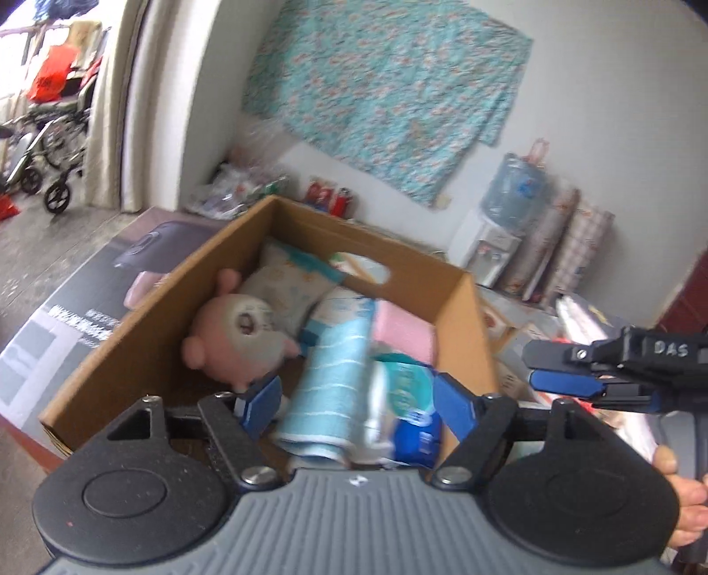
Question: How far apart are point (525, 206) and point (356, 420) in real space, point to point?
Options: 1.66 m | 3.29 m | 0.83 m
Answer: 1.66 m

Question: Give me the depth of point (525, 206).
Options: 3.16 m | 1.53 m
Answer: 1.53 m

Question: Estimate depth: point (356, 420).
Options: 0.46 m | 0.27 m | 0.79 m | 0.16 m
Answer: 0.27 m

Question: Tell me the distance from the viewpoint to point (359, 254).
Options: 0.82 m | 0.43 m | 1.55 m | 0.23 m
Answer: 0.43 m

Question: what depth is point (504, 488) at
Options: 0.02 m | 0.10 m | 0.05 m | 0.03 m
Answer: 0.05 m

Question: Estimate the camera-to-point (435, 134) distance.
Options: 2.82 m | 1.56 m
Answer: 1.56 m

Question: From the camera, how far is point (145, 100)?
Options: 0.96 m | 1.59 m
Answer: 0.96 m

